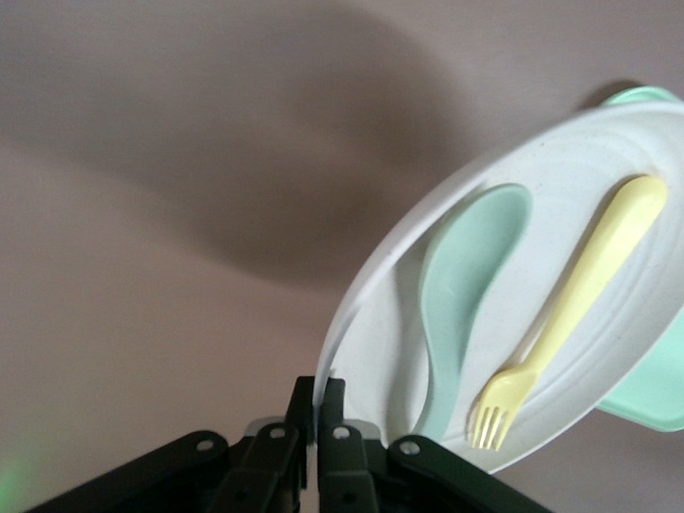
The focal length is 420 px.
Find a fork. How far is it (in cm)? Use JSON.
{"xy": [637, 203], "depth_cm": 16.1}
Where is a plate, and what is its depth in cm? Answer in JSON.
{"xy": [573, 165], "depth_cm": 14.6}
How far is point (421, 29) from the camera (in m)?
0.264
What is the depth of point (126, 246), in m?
0.319
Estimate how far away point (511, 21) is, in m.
0.267
